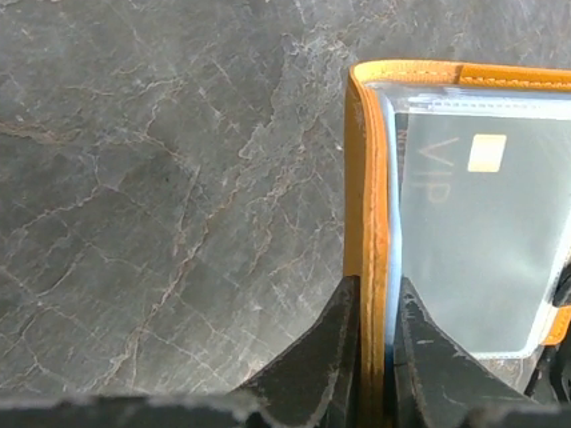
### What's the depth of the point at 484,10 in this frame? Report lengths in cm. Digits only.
41.7

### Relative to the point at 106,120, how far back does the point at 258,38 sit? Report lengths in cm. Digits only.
5.1

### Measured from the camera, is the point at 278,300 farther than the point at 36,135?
yep

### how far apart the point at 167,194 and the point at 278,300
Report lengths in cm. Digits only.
6.5

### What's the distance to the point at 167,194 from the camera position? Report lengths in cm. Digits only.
22.1

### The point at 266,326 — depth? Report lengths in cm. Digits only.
24.1

